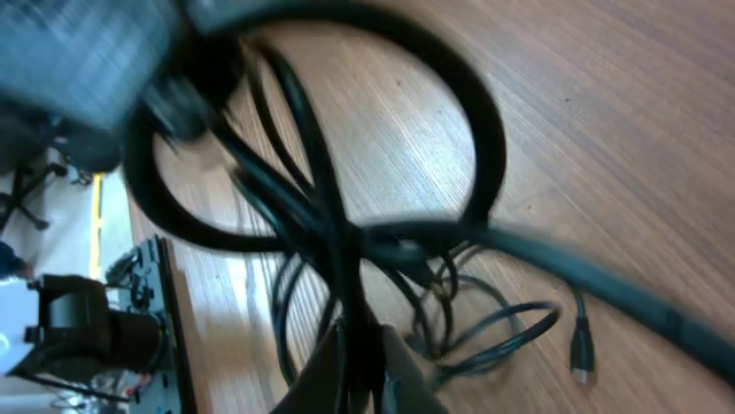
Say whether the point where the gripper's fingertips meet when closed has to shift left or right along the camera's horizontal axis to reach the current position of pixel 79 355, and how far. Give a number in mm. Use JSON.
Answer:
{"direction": "left", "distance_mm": 260}

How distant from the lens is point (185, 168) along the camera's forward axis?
0.575m

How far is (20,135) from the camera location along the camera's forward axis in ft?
6.641

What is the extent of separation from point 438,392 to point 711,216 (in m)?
0.281

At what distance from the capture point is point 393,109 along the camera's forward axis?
1.564 ft

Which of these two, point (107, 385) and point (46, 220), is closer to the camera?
point (107, 385)

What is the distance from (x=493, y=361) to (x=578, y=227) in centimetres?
14.8

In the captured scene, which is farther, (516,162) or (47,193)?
(47,193)

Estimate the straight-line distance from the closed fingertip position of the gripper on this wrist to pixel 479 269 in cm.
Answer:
29.4

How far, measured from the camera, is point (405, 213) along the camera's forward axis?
41.5 cm

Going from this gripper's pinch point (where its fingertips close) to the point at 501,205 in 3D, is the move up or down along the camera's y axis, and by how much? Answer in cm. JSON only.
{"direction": "up", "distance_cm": 3.6}

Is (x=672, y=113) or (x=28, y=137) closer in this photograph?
(x=672, y=113)

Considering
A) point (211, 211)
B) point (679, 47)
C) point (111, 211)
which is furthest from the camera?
point (111, 211)

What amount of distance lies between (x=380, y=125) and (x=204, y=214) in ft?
0.898

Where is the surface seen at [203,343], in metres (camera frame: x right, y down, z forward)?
(-0.191, 0.164, 0.444)

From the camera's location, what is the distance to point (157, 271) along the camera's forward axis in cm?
47.9

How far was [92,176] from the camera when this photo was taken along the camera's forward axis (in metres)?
2.016

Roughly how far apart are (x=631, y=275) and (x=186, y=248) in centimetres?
51.2

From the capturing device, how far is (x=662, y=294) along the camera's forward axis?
306mm

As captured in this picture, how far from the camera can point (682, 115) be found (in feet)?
1.160

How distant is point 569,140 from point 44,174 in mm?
2669

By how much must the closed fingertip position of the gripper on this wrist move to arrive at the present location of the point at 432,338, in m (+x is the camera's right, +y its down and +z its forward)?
(0.066, 0.091, 0.260)

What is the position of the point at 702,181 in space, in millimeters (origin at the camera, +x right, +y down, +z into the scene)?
(301, -22, 328)

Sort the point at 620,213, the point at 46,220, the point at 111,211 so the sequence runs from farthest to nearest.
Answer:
the point at 46,220
the point at 111,211
the point at 620,213

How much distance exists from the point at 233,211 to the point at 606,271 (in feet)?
1.423

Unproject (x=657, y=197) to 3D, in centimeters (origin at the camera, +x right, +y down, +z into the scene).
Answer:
(26.7, -0.8, 33.5)

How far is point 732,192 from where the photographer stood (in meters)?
0.317
